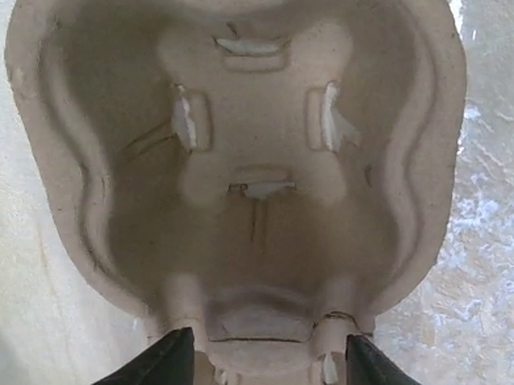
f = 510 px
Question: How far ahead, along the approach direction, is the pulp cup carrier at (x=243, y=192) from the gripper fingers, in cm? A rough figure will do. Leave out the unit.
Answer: 5

